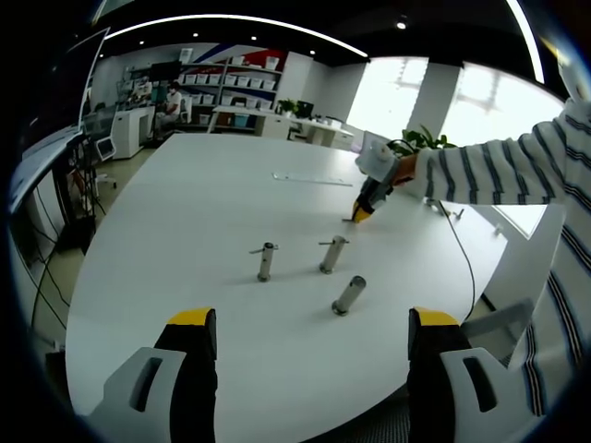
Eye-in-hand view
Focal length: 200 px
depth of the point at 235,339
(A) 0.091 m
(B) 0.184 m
B
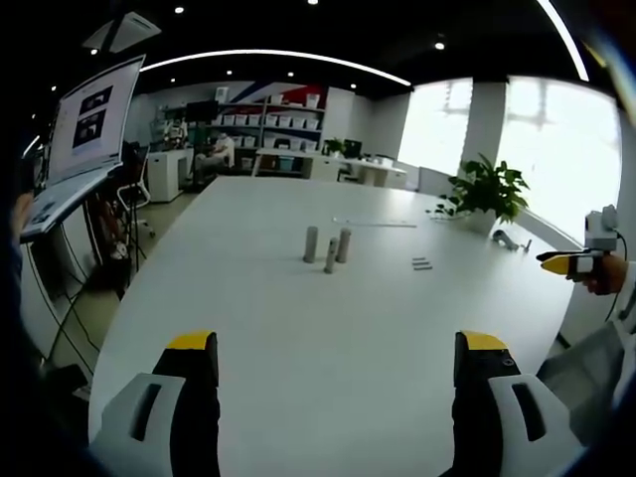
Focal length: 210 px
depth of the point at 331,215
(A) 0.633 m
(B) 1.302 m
A
